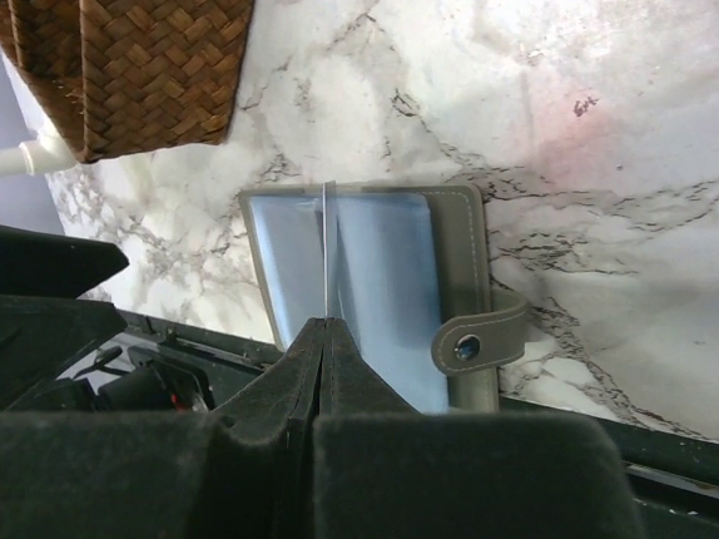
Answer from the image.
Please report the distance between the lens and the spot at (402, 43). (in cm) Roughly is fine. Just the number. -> 18
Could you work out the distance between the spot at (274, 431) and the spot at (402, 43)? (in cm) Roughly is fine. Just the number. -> 16
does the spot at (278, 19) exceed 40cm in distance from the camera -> no
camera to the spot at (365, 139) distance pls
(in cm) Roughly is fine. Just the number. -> 21
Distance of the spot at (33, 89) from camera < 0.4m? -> yes
